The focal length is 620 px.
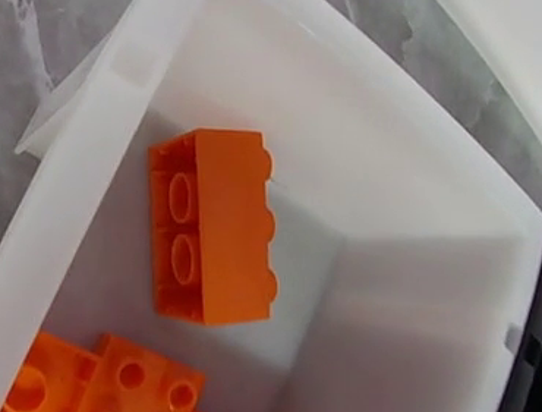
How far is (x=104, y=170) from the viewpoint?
9.0 cm

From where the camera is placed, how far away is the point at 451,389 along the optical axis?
5.67 inches

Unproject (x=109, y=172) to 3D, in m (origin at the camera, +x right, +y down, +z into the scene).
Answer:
(-0.024, -0.005, 0.090)

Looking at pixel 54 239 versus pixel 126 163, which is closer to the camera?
pixel 54 239

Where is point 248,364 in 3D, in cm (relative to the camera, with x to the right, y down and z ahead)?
(-0.6, 4.9, 18.8)

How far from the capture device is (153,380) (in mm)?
158

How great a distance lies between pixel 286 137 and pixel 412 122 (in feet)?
0.125

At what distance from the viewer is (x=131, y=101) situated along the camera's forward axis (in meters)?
0.093

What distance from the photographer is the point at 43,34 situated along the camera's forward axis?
161mm

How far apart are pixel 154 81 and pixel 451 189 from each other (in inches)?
3.28

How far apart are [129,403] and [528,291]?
0.361ft

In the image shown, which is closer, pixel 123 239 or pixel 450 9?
pixel 123 239

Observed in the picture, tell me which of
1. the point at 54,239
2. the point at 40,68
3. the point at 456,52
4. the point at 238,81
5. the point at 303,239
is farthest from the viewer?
the point at 456,52

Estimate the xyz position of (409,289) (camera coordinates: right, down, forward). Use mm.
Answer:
(41, 23, 174)

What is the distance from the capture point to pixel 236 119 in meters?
0.157

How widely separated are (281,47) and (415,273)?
83 millimetres

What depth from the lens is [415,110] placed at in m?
0.130

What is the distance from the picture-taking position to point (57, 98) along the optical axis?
140 mm

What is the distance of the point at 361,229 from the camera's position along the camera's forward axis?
19.3 centimetres

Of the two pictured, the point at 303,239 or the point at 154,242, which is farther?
the point at 303,239

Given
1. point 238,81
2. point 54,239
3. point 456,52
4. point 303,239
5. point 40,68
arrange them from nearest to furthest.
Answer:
point 54,239, point 238,81, point 40,68, point 303,239, point 456,52
